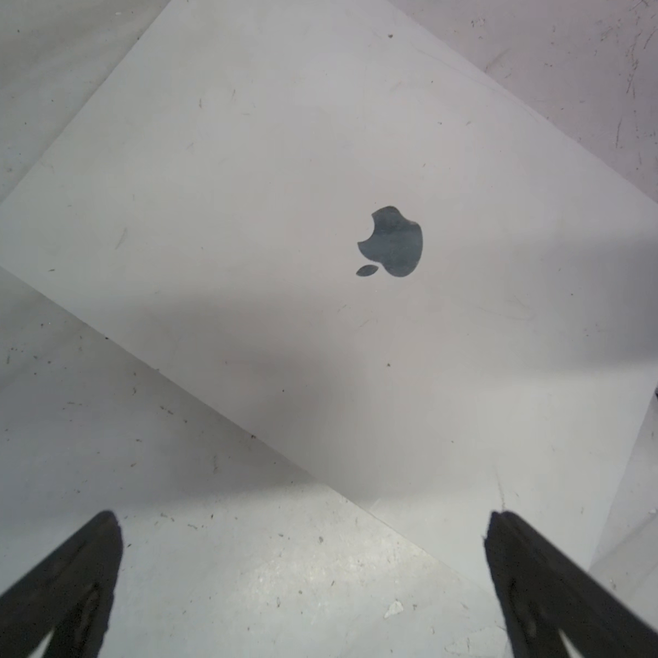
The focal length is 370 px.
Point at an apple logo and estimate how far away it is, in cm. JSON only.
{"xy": [390, 248], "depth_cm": 17.8}
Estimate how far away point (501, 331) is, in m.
0.180
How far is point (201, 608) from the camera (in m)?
0.158
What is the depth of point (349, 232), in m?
0.176
